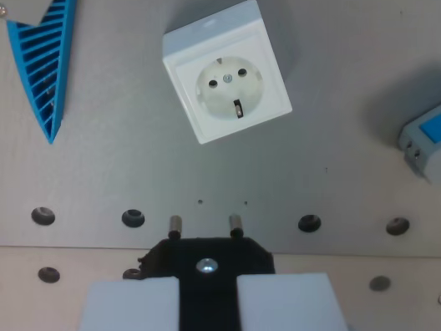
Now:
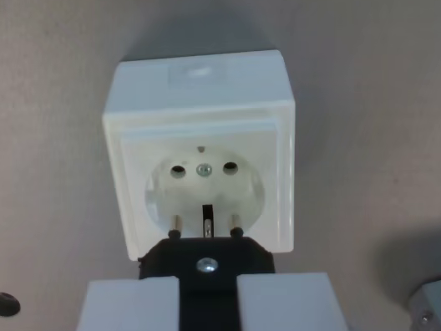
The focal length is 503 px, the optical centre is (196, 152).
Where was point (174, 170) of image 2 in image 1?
[210, 84]
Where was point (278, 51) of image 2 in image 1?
out of view
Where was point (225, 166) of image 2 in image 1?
[239, 73]
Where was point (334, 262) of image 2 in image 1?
[337, 128]
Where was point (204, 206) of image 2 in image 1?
[234, 101]
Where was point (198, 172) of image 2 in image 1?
[224, 81]
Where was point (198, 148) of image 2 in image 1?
[217, 60]
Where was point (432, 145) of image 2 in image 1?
[370, 28]
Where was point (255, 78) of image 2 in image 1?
[240, 15]
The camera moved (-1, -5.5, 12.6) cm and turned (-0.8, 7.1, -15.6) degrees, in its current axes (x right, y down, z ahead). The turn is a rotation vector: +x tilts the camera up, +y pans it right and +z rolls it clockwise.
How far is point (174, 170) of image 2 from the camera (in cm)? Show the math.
Match in image 1: (210, 84)
Lens distortion: small
Corrected for the turn = (210, 84) rotated by (0.8, -7.1, 15.6) degrees = (167, 75)
Shift in y = 75 - 170 = -95 px
Pixels from centre = 75 - 152 = -77 px
Depth = (focal length × move down - pixels from centre × move ahead) / shift = (503 × (-5.5) - (-77) × 12.6) / (-95) = (-2766.5 - (-970.2)) / (-95) = -1796.3 / (-95) = 18.9 cm
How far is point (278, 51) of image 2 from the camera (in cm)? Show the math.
Match in image 1: out of view, so can't triangulate
Depth ≈ 19.2 cm
